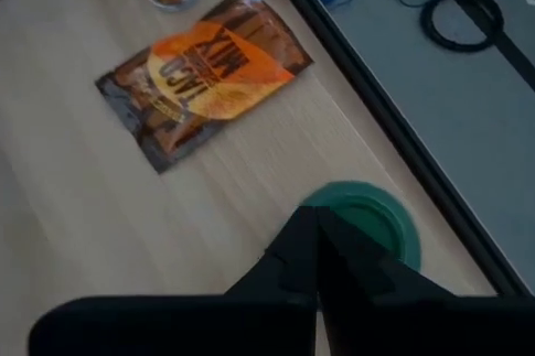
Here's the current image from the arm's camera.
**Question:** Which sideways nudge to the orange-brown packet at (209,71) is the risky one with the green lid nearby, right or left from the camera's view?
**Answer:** right

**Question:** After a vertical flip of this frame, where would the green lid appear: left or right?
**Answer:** right

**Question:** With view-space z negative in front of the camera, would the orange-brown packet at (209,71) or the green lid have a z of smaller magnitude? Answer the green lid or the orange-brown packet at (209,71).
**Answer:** the green lid

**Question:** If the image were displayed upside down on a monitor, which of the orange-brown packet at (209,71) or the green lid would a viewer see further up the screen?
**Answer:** the green lid

